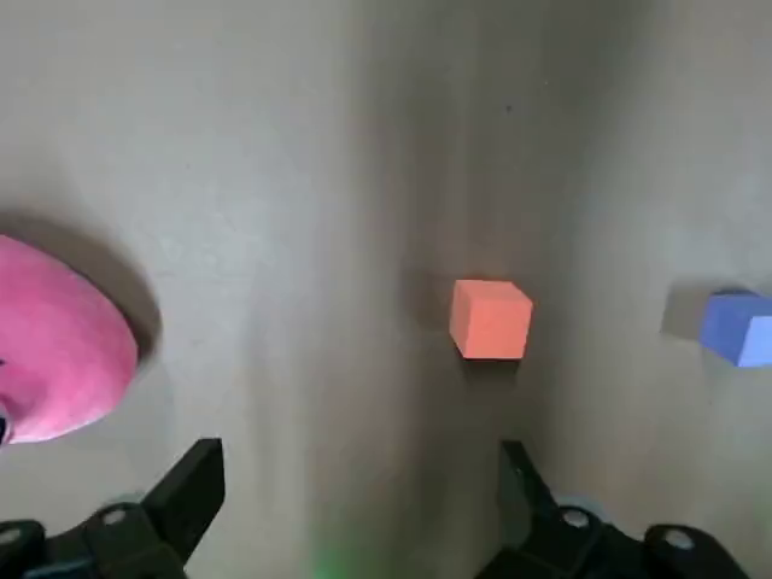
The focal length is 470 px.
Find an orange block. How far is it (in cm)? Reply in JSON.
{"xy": [491, 317], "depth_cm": 43.9}
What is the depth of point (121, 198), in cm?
42.6
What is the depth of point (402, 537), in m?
0.611
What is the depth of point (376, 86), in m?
0.415
